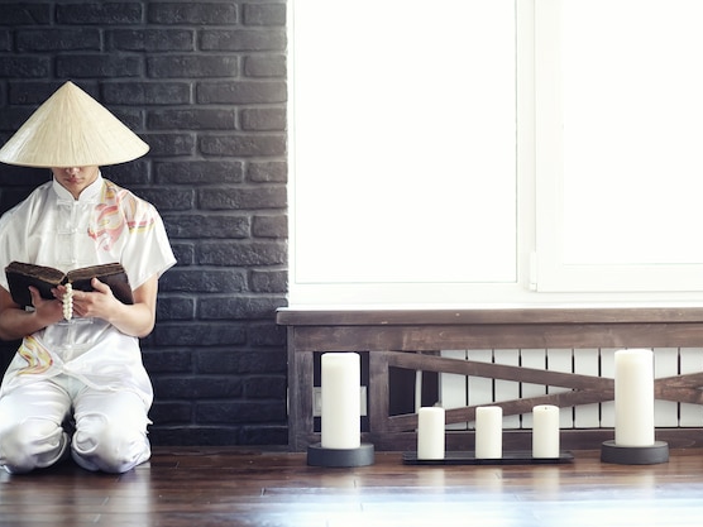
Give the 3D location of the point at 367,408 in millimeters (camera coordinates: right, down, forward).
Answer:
(51, 466, 6865)

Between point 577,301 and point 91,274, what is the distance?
185 cm

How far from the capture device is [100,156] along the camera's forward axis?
616 cm

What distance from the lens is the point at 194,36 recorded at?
6866 millimetres

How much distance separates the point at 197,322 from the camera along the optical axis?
6.93m

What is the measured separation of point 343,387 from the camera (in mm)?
6238

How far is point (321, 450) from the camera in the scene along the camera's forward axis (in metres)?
6.24

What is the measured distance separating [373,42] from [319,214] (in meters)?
0.60

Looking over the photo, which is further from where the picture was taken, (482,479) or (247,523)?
(482,479)

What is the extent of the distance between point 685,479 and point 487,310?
3.56 ft

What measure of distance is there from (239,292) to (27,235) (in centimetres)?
86

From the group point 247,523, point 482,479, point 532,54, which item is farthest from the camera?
point 532,54

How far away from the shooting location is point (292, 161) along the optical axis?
707 cm

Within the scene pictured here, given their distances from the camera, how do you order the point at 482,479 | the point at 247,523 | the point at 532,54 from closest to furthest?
the point at 247,523, the point at 482,479, the point at 532,54

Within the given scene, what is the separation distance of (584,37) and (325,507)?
7.96ft

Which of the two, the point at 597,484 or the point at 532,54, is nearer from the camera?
the point at 597,484

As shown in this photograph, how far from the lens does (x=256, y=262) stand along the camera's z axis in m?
6.91

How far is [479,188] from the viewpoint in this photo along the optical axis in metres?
7.12

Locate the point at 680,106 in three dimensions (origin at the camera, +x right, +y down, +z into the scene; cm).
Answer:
(109, -52, 708)

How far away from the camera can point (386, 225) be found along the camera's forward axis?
7098 millimetres

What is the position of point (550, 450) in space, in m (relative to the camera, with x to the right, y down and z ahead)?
(0.58, 0.55, 6.28)

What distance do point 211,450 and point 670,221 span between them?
1.71 m
